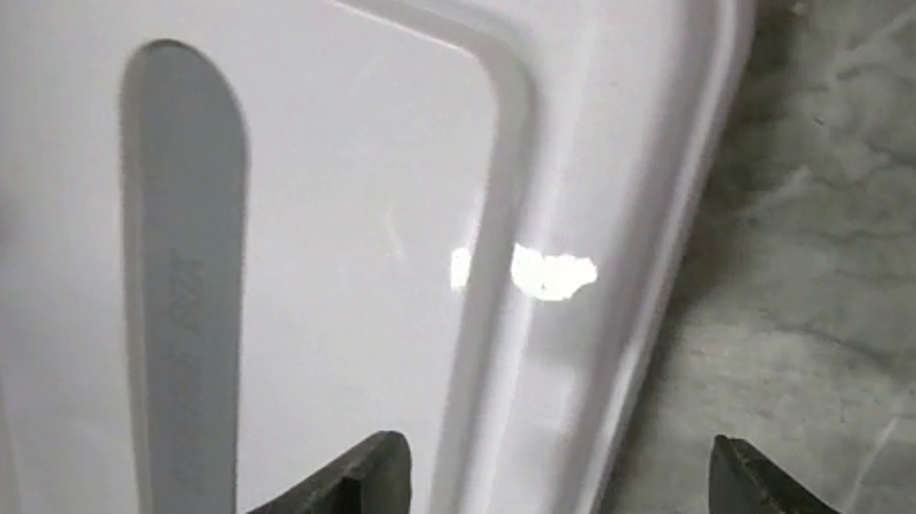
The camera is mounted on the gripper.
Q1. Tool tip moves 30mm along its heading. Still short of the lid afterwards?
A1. Yes

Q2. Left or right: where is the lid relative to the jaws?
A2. Left

